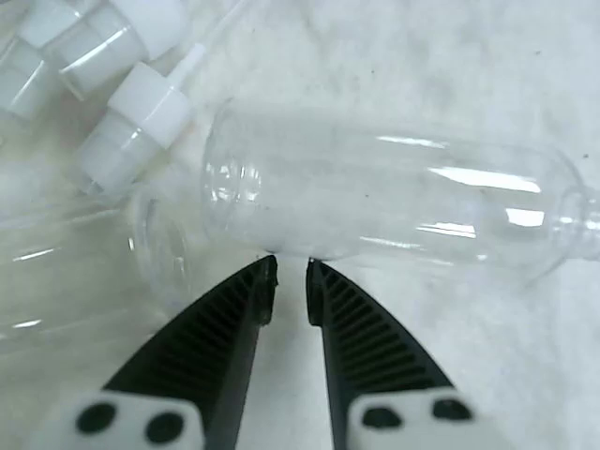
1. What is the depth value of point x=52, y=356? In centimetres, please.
16.2 centimetres
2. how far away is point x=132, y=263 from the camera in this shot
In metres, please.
0.165 metres
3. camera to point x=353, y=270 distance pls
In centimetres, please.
17.9 centimetres
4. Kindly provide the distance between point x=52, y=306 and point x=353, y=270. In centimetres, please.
11.7 centimetres
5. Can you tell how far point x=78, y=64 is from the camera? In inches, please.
6.0 inches
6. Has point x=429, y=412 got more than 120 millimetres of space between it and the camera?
No
